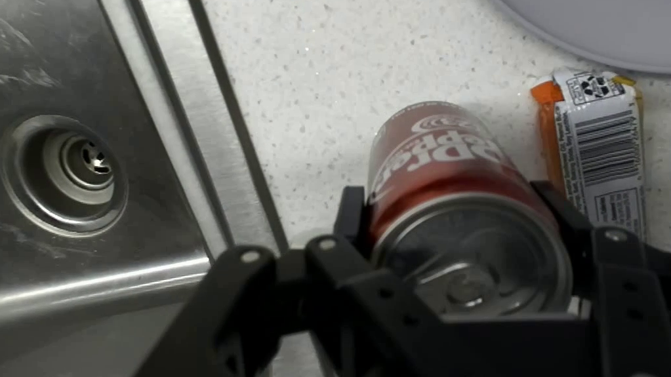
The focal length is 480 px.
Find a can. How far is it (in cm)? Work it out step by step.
Pixel: (463, 228)
Endpoints: (371, 211), (546, 207)
Size in pixels = √((546 − 371)² + (211 − 207)²) = 175 px
Actual size ≈ 5.0 cm
Distance = focal length × actual size / size in pixels = 480 × 5.0 / 175 = 13.7 cm
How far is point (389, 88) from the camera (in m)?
0.241
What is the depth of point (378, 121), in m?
0.248
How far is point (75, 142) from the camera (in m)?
0.446
